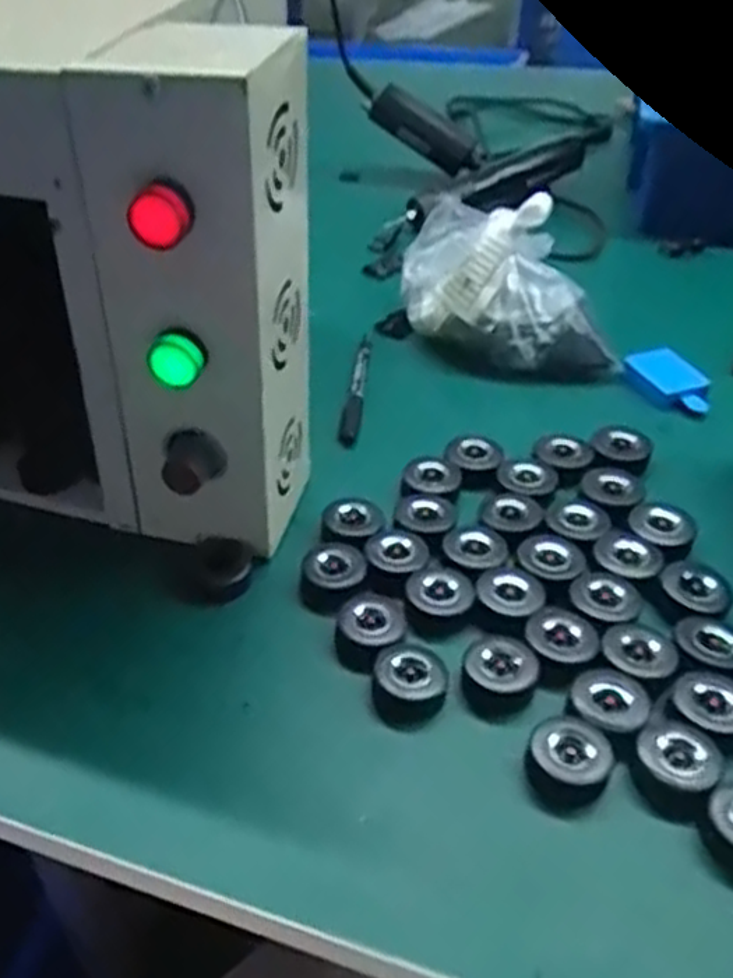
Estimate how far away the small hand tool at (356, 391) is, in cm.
68.2
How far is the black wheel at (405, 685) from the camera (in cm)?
46.5
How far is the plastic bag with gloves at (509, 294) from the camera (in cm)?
69.5
